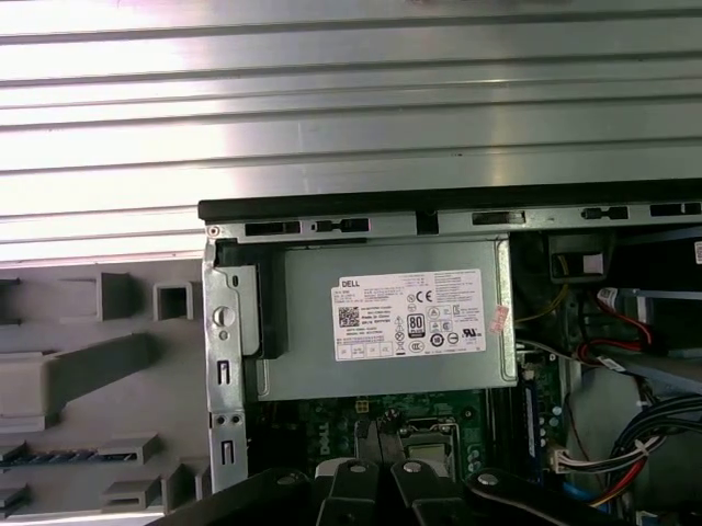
Checking: how far is the spot at 611,396 from the blue strip at 53,457? [inches] Return JSON.
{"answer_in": 18.7}

Checking: how far is the spot at 19,496 from the fixture at 89,374? [inches] Return JSON.
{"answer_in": 7.1}

Checking: how far is the spot at 616,502 from the spot at 124,380? [inches] Return JSON.
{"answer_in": 15.7}

Checking: how far is the spot at 173,498 from the spot at 303,160? [inches] Return JSON.
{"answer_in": 11.5}

Which is at less depth: the fixture at 89,374 or the spot at 611,396? Return JSON.
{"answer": "fixture at 89,374"}

Camera distance of the blue strip at 53,457? [inches] Return JSON.
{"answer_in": 13.9}

i need the depth for the spot at 303,160
[inches] Return JSON.
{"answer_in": 15.1}

